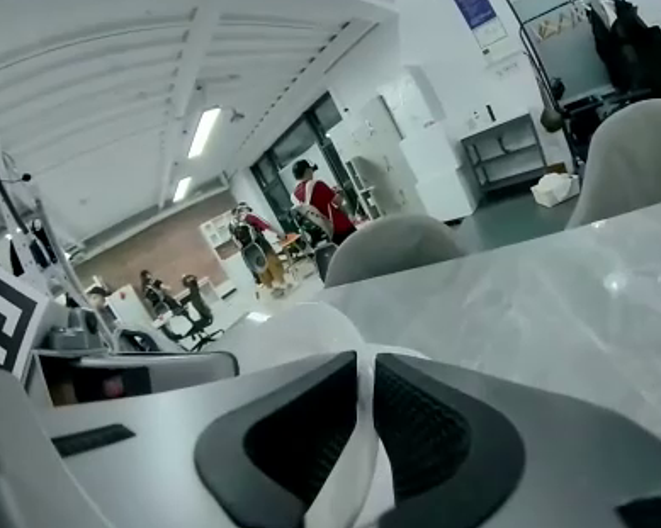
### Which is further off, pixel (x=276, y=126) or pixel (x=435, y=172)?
Pixel (x=276, y=126), by depth.

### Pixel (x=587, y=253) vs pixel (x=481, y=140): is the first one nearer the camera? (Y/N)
Y

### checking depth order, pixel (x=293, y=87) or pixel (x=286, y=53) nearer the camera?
That's pixel (x=286, y=53).

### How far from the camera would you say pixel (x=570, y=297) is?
15 cm or so.

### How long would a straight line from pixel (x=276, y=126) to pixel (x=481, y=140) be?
That's roughly 320 cm.

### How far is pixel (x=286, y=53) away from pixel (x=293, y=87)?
My estimate is 87 cm.

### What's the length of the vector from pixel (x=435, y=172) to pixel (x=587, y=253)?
Around 244 cm.

